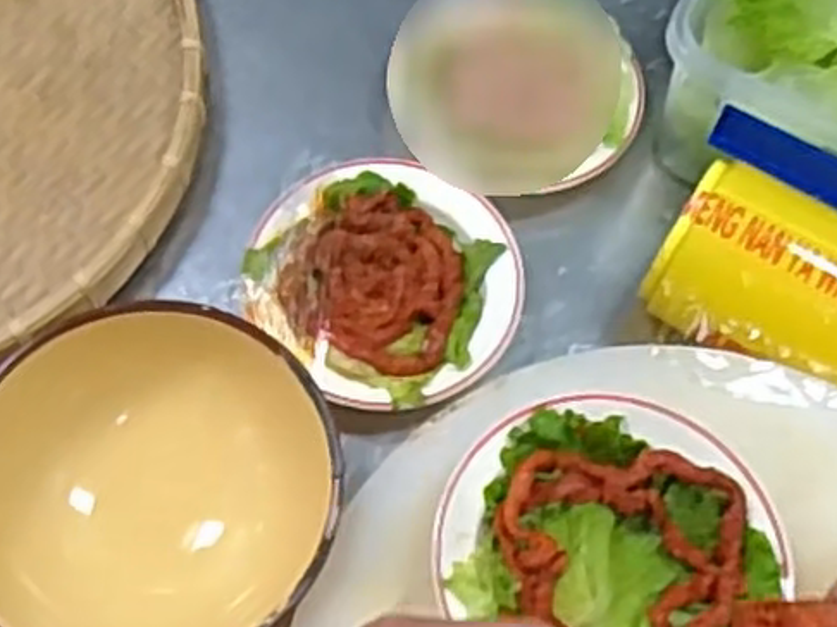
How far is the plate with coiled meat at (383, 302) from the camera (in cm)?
66.6
